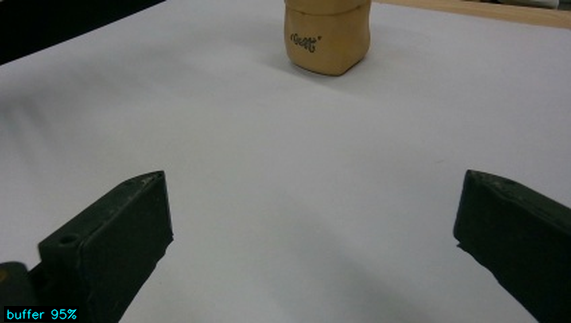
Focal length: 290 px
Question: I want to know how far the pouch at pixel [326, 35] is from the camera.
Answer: about 25.4 centimeters

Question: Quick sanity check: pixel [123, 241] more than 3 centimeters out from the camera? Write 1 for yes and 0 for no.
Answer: 1

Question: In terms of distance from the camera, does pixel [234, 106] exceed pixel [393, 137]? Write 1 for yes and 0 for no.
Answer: 1

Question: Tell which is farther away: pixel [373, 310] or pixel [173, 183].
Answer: pixel [173, 183]

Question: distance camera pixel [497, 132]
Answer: about 19.8 centimeters

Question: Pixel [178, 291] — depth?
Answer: about 15.6 centimeters

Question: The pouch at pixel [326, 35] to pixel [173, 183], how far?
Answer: about 17.7 centimeters

